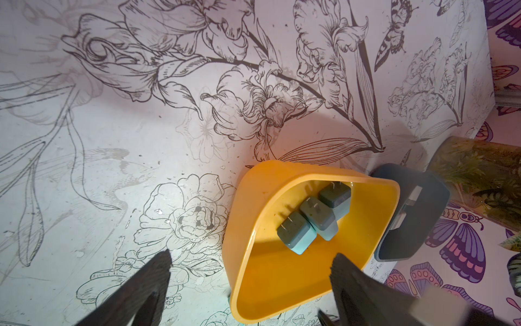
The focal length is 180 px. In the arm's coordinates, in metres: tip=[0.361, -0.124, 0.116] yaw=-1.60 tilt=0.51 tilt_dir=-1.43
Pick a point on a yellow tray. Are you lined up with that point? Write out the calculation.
Yellow tray: at (275, 279)
Going straight down, the gripper lands at: (201, 177)
Offset right in the picture ≈ 0.072 m
Offset up in the picture ≈ -0.138 m
Picture right, in the arm's axes = (cos(yaw), sin(yaw)) = (cos(-1.60), sin(-1.60)) = (-0.029, -1.000)
Picture up, in the arm's axes = (-sin(yaw), cos(yaw)) = (1.000, -0.029)
Move = offset right * picture right + offset up * picture up = 0.072 * (-0.029, -1.000) + (-0.138) * (1.000, -0.029) = (-0.140, -0.068) m
Target = tip + move = (0.361, -0.124) + (-0.140, -0.068) = (0.221, -0.192) m
Distance to move = sqrt((-0.140)^2 + (-0.068)^2) = 0.156 m
Lined up (within 0.02 m)? 0.156 >= 0.02, so no
